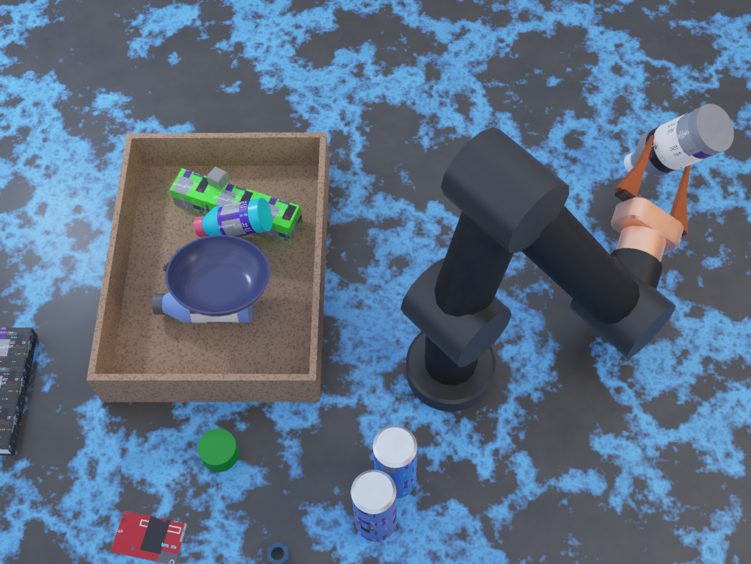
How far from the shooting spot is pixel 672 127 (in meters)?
1.370

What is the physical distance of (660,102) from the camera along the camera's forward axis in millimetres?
1595

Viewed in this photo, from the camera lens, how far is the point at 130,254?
1.478 metres

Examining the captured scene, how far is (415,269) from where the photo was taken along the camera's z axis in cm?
145.8

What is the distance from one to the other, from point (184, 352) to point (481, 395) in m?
0.418

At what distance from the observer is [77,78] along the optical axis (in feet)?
5.405

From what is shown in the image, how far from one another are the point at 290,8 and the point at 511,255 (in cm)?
80.0

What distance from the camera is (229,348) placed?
4.595 feet

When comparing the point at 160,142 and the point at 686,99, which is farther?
the point at 686,99

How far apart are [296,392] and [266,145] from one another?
39.7 centimetres

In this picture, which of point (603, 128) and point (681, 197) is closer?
point (681, 197)

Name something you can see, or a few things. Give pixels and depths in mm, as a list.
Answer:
- can (375, 504): 1155 mm

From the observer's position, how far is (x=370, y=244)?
1.480m

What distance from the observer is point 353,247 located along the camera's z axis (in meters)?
1.479

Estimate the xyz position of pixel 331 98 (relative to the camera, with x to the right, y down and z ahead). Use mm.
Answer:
(-72, -297, 1615)

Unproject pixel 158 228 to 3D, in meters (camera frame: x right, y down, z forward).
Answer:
(-0.325, -0.080, 1.499)

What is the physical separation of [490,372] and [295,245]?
0.353 metres

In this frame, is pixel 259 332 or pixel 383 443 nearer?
pixel 383 443
